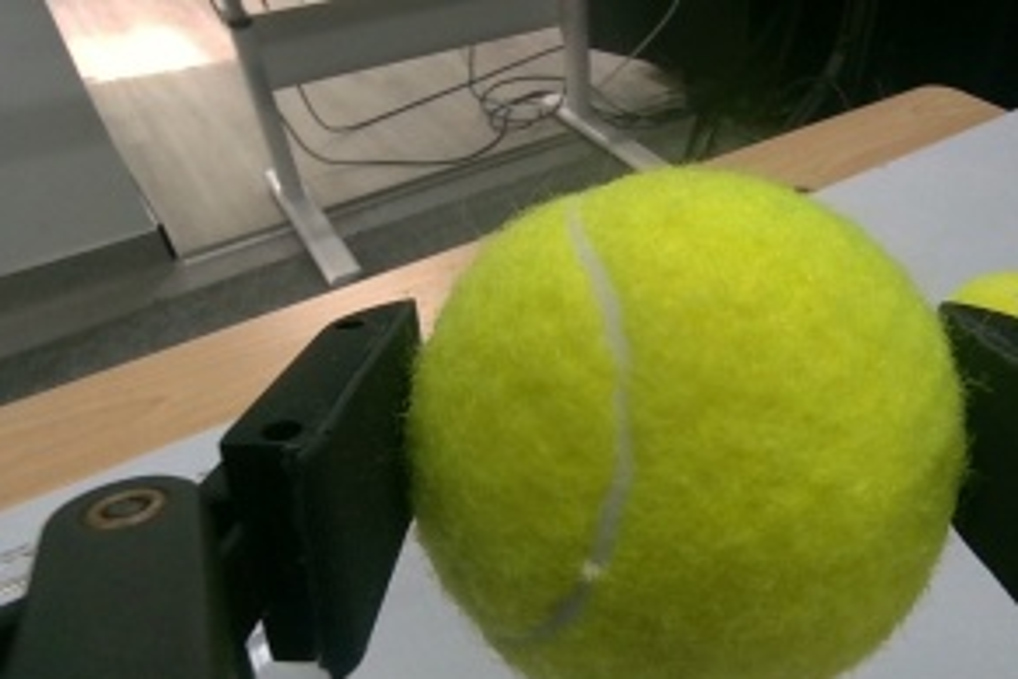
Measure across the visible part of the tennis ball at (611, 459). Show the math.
Actual size ≈ 6.9 cm
Edges: (415, 499), (960, 390)
Size in the image = sqrt((960 - 415)^2 + (499 - 390)^2) = 556 px
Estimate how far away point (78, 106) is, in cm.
140.8
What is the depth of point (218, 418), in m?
0.375
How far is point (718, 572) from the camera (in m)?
0.079
